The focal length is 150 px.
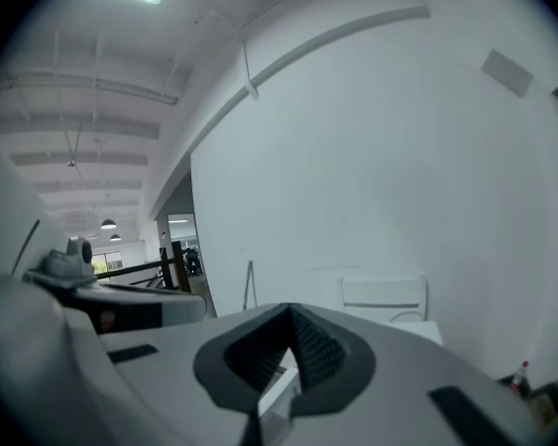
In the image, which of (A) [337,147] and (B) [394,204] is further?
(A) [337,147]

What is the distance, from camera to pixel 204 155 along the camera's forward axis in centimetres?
122.5

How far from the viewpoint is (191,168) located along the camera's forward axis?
140.1 centimetres

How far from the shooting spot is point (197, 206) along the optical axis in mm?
1343

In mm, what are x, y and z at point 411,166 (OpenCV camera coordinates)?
(464, -206, 397)

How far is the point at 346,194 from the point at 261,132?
623mm

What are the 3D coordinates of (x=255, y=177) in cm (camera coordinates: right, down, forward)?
(-14.1, -26.3, 85.6)

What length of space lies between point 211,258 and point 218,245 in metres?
0.192

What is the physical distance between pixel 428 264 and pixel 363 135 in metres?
0.548

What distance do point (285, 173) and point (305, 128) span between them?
24.3 cm

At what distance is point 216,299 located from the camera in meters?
1.277

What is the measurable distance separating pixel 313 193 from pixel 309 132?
29.7 cm

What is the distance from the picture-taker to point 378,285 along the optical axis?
472mm

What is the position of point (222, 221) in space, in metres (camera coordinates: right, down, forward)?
(-0.421, -0.012, 1.088)

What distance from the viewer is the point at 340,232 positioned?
58.0 cm

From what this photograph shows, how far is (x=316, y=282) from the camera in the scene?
0.655 metres

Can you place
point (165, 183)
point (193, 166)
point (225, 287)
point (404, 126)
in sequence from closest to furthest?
point (404, 126)
point (225, 287)
point (193, 166)
point (165, 183)

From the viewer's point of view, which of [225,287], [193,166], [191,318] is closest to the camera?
[191,318]

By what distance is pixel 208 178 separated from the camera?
1.190 metres

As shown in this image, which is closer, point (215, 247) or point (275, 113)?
point (275, 113)

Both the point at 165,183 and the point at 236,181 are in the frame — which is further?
the point at 165,183

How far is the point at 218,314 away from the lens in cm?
129.7

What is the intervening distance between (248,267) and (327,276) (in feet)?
1.715
